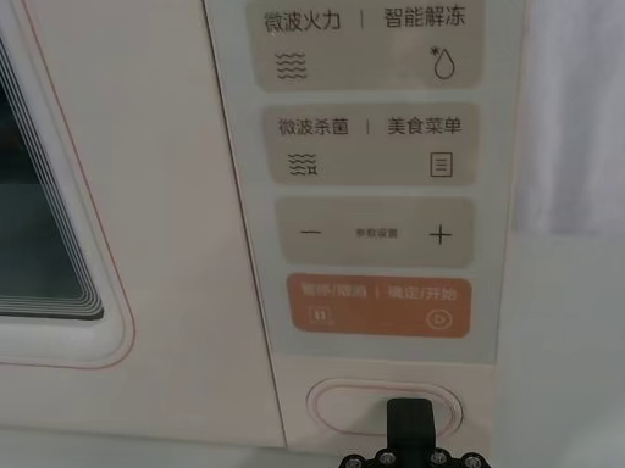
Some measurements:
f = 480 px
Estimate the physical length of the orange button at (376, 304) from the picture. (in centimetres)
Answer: I'd guess 5.8 centimetres.
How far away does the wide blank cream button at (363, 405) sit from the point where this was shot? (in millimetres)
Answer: Estimated at 176 millimetres.
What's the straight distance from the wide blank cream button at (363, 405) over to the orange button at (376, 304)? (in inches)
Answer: roughly 1.8 inches
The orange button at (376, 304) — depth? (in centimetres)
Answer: Approximately 15.4 centimetres.
